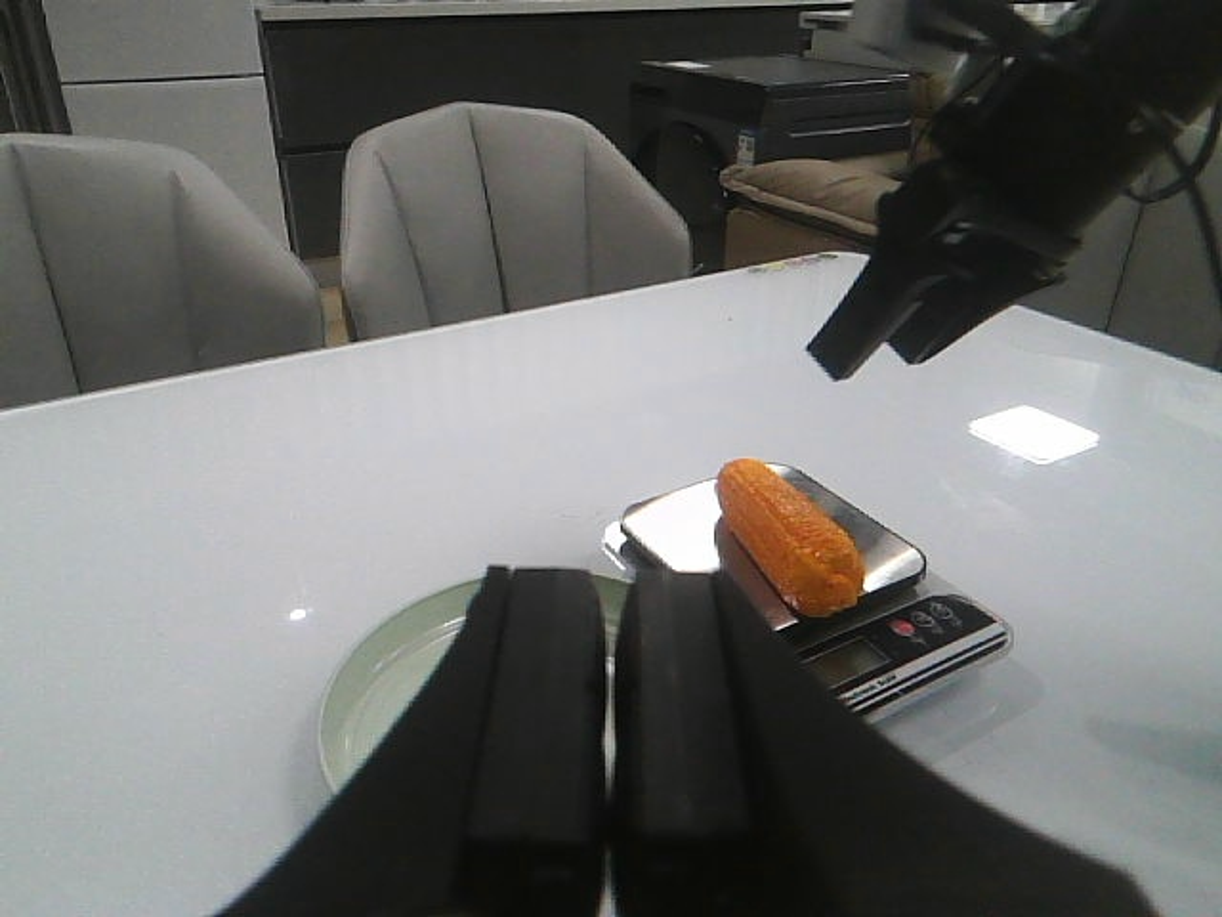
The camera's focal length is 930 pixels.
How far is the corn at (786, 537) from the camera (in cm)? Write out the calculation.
Physical size ~ 4.6 cm
Edges: (758, 565), (818, 506)
Size in pixels = sqrt((818 - 758)**2 + (565 - 506)**2) = 84 px
Distance from the camera = focal length * physical size / size in pixels = 930 * 4.6 / 84 = 50.9 cm
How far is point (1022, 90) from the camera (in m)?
0.346
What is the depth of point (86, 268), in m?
1.053
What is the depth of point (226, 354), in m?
1.093
